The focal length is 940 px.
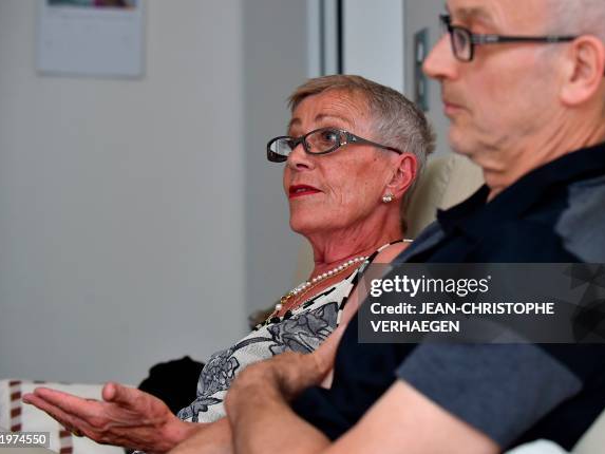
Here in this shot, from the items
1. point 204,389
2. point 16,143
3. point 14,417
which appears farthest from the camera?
point 16,143

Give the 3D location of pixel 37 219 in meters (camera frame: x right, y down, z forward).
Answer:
(-1.02, -0.03, 3.60)

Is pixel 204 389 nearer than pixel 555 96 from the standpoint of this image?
No

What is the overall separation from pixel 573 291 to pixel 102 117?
9.56 ft

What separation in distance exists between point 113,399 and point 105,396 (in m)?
0.02

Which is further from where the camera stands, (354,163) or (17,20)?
(17,20)

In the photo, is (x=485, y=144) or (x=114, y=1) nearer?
(x=485, y=144)

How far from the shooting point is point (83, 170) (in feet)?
11.9

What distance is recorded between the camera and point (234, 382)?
3.73ft

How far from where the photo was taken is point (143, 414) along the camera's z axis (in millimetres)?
1384

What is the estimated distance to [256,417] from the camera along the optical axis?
1.02 m

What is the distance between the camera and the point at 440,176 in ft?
6.14

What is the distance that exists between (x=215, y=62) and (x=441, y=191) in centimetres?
207

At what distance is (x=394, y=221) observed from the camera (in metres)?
1.95

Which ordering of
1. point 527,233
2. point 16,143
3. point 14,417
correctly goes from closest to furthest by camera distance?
1. point 527,233
2. point 14,417
3. point 16,143

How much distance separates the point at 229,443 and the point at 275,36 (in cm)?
265

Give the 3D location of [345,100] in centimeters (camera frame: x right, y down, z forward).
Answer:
(9, -26, 191)

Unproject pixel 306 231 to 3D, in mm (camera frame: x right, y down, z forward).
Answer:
(9, 10, 1939)

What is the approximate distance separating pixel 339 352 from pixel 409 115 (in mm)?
874

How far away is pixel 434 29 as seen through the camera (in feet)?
8.17

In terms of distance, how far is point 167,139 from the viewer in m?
3.67

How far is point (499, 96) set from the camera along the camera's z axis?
106cm

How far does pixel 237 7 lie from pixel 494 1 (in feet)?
9.27
